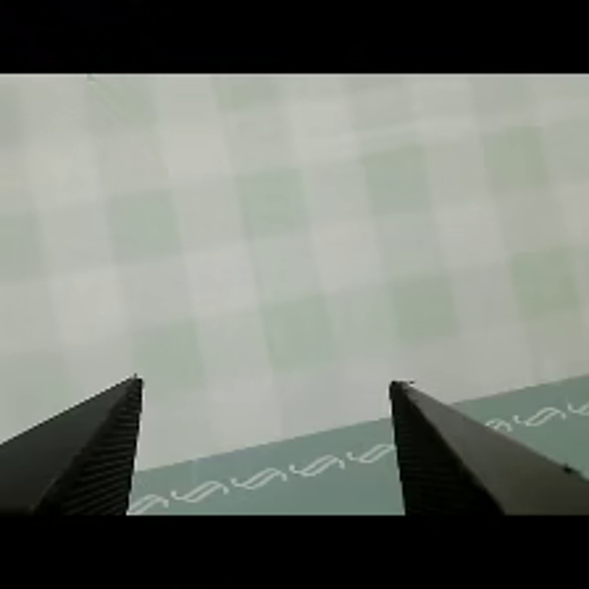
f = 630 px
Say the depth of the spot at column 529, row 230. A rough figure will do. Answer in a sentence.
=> Relative to the camera, the spot at column 529, row 230 sits at a depth of 38 cm.
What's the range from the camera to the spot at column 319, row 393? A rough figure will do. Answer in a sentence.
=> The distance from the camera to the spot at column 319, row 393 is 36 cm.
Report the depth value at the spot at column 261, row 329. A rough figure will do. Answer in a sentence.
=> From where the picture was taken, the spot at column 261, row 329 is about 36 cm away.
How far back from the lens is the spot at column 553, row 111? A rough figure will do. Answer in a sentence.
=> From the viewpoint of this photo, the spot at column 553, row 111 is 38 cm away.
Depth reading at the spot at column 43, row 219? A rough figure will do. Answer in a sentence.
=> The camera is separated from the spot at column 43, row 219 by 36 cm.
